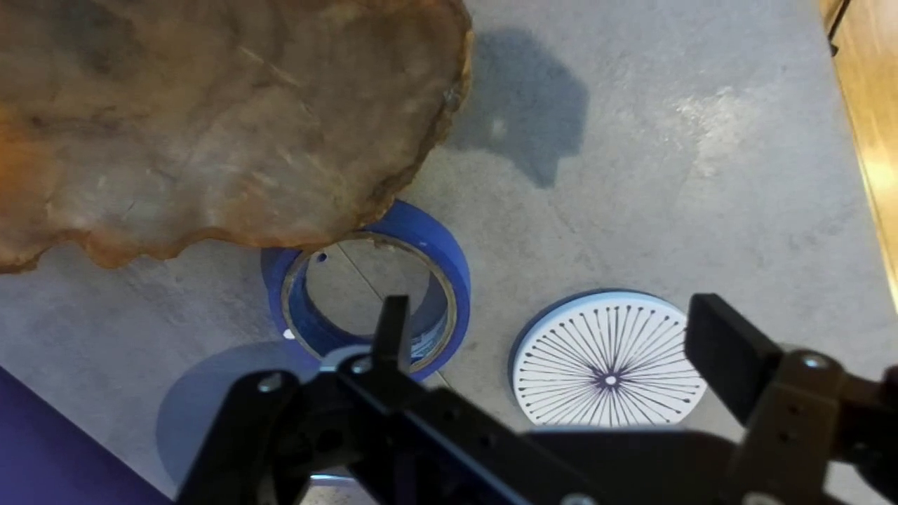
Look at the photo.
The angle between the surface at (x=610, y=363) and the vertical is 89 degrees.
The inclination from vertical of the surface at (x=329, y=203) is 54 degrees.
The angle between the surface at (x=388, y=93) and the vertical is 56 degrees.
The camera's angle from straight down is 28 degrees.
